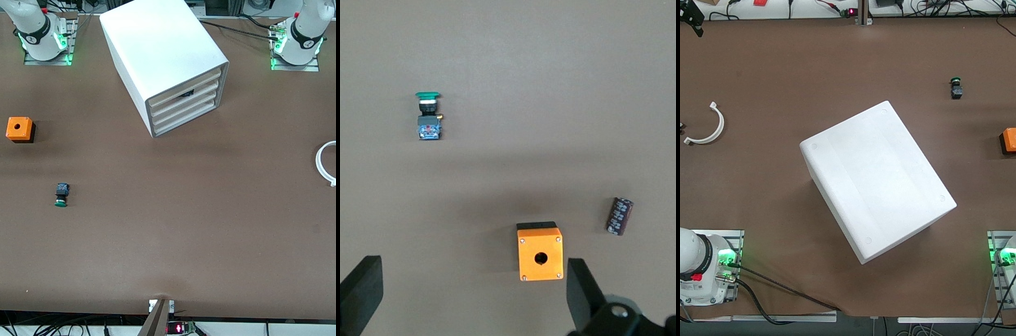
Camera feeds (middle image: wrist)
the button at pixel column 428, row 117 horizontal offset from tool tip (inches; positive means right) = -4.0
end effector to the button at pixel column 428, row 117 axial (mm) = 365
